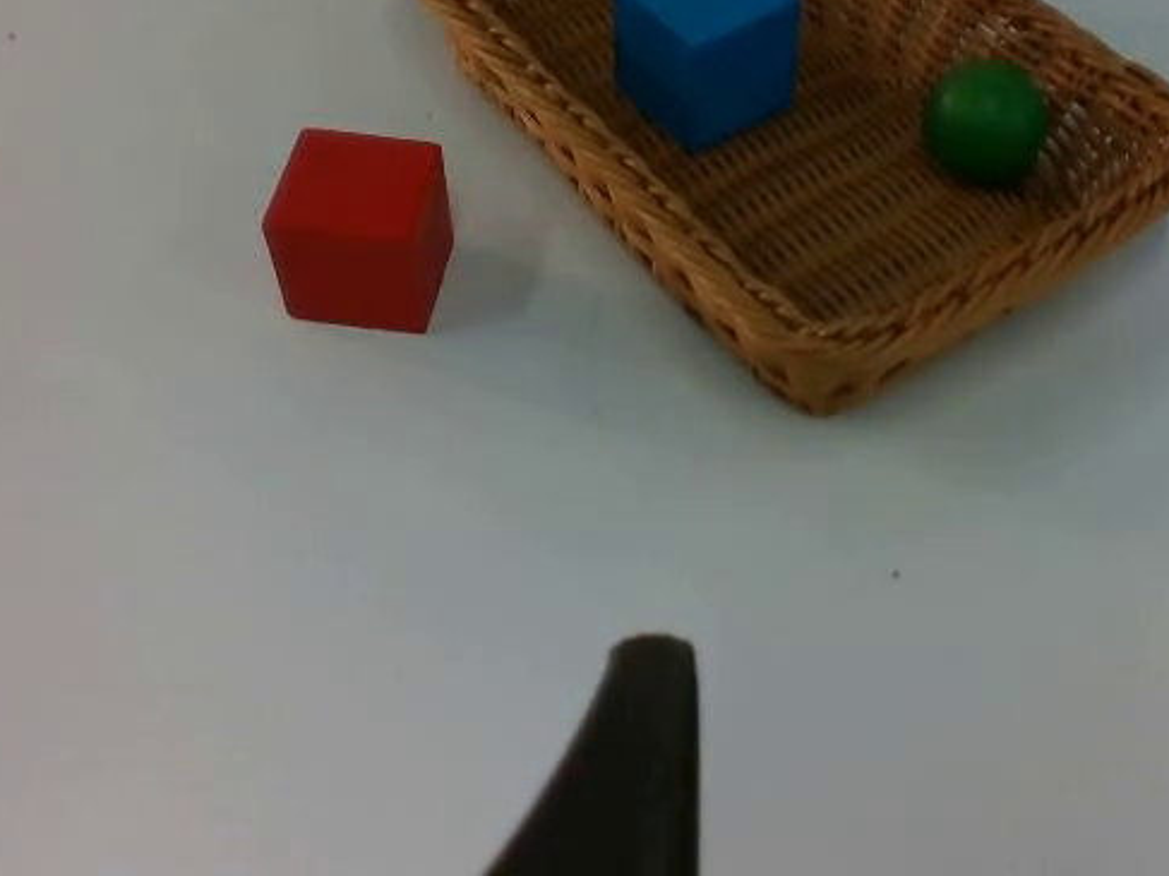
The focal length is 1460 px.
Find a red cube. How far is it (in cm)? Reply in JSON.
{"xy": [356, 222], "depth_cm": 46.7}
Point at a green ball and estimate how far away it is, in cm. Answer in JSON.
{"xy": [987, 114], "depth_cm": 50.9}
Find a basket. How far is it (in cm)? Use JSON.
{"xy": [814, 241], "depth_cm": 51.4}
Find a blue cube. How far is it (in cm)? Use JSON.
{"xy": [709, 22], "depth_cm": 51.2}
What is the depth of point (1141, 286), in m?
0.519
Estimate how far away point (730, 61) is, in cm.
51.8
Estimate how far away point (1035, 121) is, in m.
0.512
